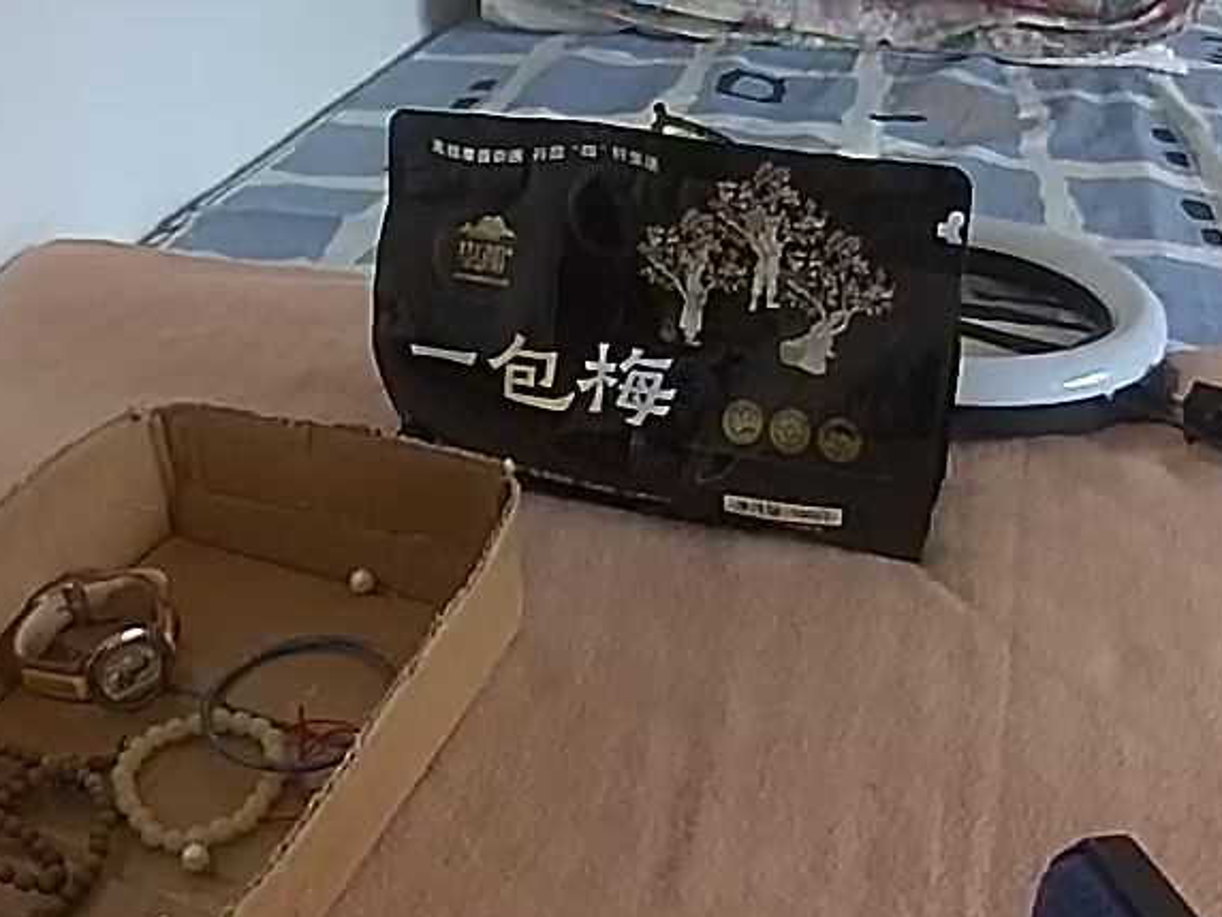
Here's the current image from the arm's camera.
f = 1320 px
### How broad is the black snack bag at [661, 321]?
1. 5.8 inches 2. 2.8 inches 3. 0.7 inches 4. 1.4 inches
1. 5.8 inches

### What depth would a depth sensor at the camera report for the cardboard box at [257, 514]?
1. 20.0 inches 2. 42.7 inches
1. 20.0 inches

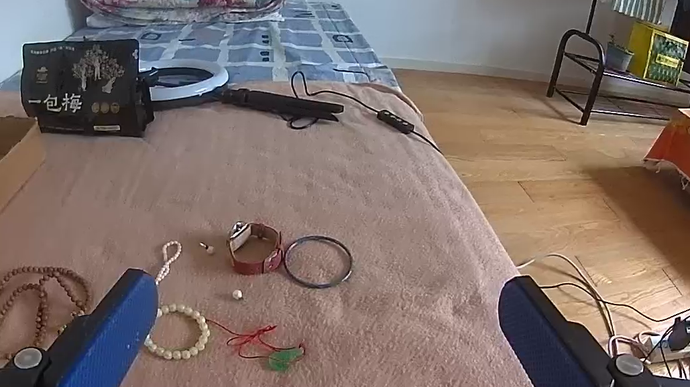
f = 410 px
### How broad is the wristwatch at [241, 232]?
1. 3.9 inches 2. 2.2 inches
2. 2.2 inches

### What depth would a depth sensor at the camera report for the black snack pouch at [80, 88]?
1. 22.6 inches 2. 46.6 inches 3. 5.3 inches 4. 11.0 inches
1. 22.6 inches

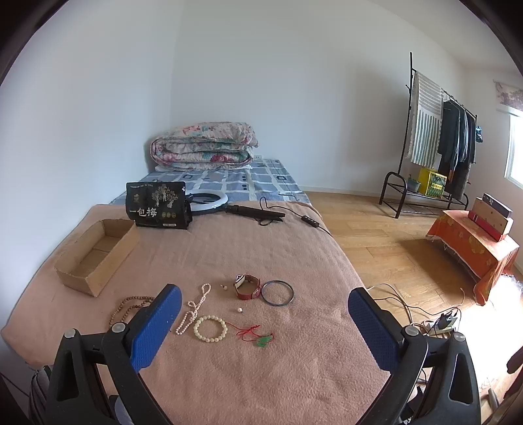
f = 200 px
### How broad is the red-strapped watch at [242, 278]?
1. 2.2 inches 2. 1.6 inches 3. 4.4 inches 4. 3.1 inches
1. 2.2 inches

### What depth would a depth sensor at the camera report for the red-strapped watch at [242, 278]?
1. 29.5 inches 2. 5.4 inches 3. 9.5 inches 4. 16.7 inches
4. 16.7 inches

